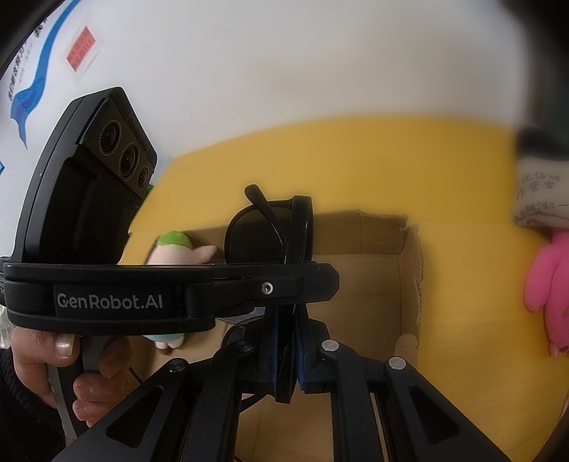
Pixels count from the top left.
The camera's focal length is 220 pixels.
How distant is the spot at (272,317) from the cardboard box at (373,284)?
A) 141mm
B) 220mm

B

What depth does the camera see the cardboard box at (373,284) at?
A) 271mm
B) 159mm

A

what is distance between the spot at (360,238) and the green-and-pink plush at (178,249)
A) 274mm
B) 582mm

A

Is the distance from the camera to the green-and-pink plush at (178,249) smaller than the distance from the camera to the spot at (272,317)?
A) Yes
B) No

B

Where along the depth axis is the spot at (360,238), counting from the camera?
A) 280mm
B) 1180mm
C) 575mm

A

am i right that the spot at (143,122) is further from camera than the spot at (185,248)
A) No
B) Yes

B

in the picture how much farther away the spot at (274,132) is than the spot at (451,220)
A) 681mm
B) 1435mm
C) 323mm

C

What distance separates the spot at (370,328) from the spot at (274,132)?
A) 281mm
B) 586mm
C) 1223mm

B

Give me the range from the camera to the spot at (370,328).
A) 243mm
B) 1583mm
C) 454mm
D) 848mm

A

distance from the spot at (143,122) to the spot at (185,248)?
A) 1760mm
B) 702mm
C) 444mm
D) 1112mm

B

